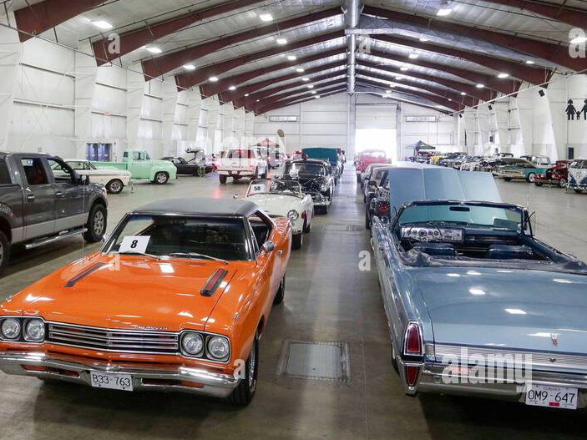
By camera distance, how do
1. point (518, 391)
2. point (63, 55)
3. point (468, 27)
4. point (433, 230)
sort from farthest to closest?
point (468, 27) > point (63, 55) > point (433, 230) > point (518, 391)

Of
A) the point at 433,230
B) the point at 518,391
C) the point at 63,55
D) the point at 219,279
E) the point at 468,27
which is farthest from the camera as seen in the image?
the point at 468,27

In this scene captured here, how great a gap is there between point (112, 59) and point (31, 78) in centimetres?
481

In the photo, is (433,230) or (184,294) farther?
(433,230)

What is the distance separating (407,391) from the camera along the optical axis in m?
3.26

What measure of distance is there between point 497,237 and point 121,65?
26426 millimetres

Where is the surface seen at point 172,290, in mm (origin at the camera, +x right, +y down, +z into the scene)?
(-862, 489, 3629)

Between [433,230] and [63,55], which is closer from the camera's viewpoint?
[433,230]

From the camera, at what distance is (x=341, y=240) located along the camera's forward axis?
36.9ft

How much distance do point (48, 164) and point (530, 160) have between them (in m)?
30.5

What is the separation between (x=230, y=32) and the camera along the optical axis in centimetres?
2864

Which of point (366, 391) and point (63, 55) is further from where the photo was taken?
point (63, 55)

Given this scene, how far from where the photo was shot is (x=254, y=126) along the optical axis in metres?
58.5

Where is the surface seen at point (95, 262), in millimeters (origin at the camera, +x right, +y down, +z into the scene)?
(-1685, 358, 4294)

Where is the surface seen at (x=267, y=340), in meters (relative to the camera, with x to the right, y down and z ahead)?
(-0.28, 1.19, 5.28)

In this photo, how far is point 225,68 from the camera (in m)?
36.0

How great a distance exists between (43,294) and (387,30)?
27375 mm

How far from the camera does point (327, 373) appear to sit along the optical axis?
4.56 m

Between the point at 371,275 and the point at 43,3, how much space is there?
16.8m

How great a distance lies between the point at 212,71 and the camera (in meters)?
35.7

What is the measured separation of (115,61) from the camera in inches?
1034

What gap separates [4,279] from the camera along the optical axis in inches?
281

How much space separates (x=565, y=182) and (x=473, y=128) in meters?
23.2
